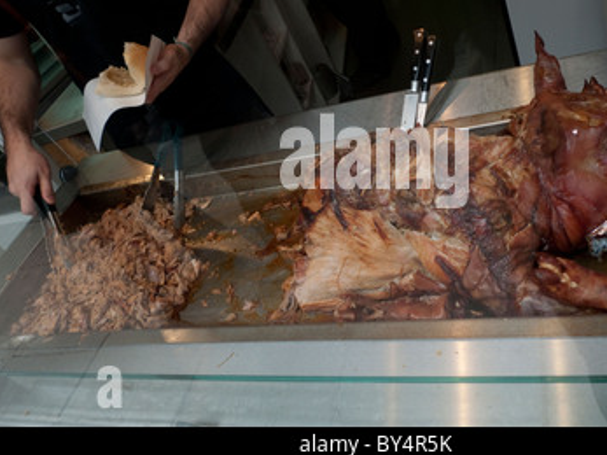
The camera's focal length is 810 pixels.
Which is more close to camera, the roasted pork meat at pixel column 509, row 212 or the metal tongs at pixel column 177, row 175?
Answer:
the roasted pork meat
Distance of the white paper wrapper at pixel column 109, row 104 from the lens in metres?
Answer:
1.47 meters
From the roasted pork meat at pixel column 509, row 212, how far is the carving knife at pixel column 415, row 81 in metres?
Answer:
0.35 meters
